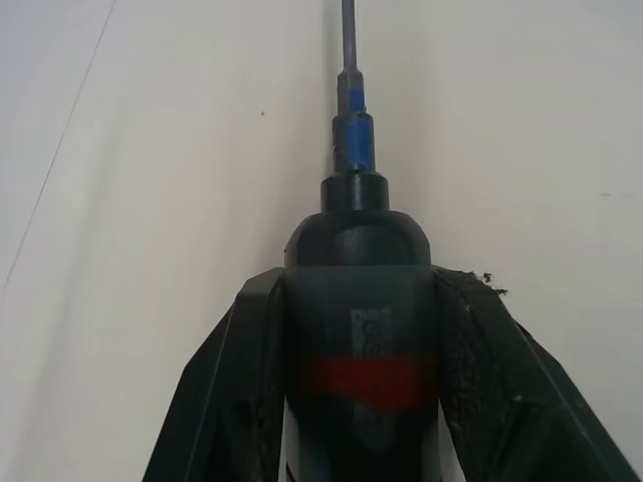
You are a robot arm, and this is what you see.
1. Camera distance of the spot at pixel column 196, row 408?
61 mm
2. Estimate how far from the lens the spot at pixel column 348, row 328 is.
81 mm
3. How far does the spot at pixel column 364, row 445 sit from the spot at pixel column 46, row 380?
127 mm
